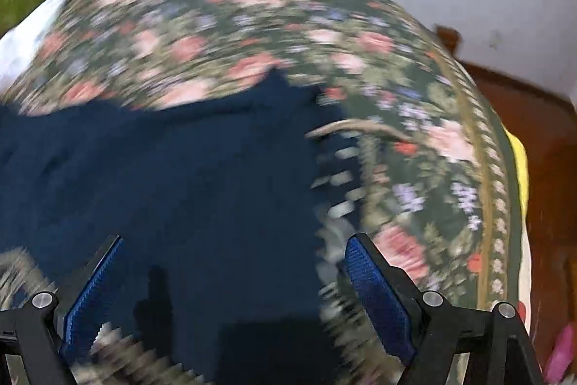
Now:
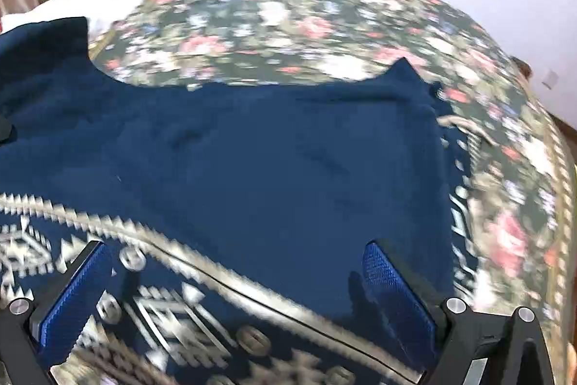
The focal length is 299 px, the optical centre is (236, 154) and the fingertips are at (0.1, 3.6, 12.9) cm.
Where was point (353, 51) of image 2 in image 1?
[206, 70]
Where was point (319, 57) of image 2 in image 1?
[169, 87]
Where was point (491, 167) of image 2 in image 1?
[373, 173]
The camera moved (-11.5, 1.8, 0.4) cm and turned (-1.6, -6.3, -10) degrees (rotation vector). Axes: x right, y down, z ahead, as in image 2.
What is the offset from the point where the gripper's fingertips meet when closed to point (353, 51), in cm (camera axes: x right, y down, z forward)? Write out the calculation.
In image 1: (206, 70)
Lens distortion: too large to triangulate
Depth ≈ 30.7 cm
Right of the camera ≈ 13.3 cm
Down from the camera ≈ -11.8 cm
Offset = (right, down, depth) - fingertips = (13.3, -11.8, 30.7) - (0.1, 3.6, 12.9) = (13.2, -15.4, 17.8) cm
Between the fingers? no
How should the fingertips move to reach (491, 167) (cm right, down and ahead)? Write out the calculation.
In image 1: (373, 173)
Lens distortion: too large to triangulate
Depth ≈ 20.3 cm
Right of the camera ≈ 24.0 cm
Down from the camera ≈ 1.2 cm
Offset = (right, down, depth) - fingertips = (24.0, 1.2, 20.3) - (0.1, 3.6, 12.9) = (23.9, -2.4, 7.4) cm
Between the fingers? no
